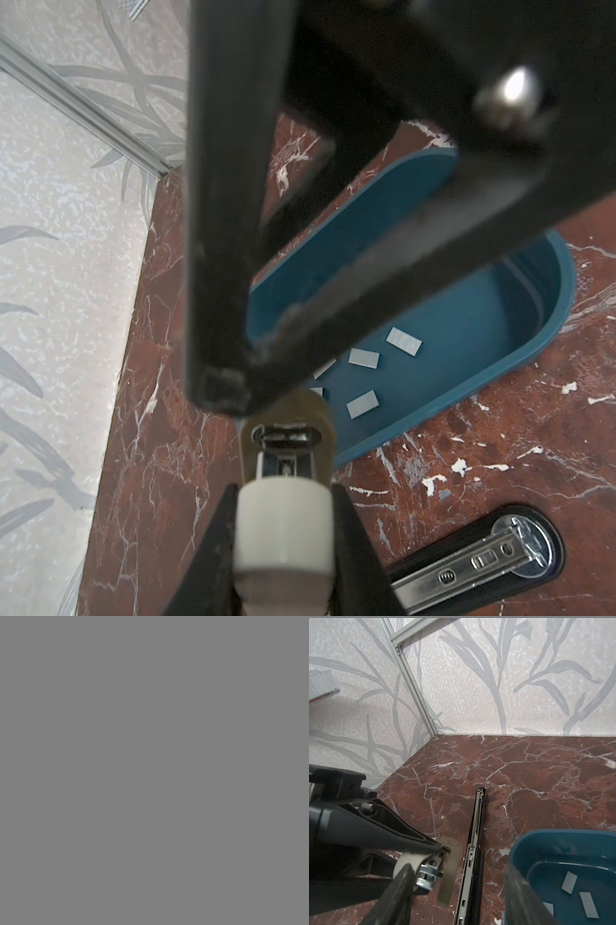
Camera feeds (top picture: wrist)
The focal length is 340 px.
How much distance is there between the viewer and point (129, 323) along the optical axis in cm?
58.5

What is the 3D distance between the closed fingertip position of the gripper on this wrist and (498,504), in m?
0.19

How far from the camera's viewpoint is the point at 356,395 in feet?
0.97

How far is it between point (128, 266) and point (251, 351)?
0.67m

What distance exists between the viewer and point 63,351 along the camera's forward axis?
1.702 ft

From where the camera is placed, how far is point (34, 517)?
44.3 centimetres

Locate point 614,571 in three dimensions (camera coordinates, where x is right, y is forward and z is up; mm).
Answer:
(158, 190, -128)

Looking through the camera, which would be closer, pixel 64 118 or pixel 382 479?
pixel 382 479

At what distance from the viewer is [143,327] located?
1.798 feet

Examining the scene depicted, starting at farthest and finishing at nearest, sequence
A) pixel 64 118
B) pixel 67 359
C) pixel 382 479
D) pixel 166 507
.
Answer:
1. pixel 64 118
2. pixel 67 359
3. pixel 166 507
4. pixel 382 479

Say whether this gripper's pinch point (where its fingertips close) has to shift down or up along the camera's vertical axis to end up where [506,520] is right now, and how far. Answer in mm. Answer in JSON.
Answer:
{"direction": "down", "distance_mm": 65}

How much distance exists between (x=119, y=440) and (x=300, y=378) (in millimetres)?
525

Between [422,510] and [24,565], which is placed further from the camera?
[24,565]

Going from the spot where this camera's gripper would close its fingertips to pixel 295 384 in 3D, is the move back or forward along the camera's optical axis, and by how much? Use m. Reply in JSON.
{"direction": "back", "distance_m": 0.026}

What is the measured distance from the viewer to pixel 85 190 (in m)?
0.61

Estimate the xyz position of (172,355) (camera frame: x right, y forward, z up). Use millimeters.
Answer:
(-190, 474, -62)

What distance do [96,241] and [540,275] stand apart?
658mm

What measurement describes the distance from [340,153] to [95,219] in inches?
25.79

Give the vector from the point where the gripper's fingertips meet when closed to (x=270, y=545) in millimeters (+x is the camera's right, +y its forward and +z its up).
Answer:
(-1, -28, 8)

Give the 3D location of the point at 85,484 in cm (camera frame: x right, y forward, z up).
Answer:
(-33.5, 49.9, -24.6)

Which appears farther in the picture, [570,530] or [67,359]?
[67,359]

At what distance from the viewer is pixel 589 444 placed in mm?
211

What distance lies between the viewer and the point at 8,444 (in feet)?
1.44

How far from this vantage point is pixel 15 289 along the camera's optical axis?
0.48m

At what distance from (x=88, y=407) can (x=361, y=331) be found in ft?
1.98

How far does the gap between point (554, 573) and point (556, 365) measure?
0.357 feet

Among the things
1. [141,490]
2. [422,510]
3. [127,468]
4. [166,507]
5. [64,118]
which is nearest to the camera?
[422,510]
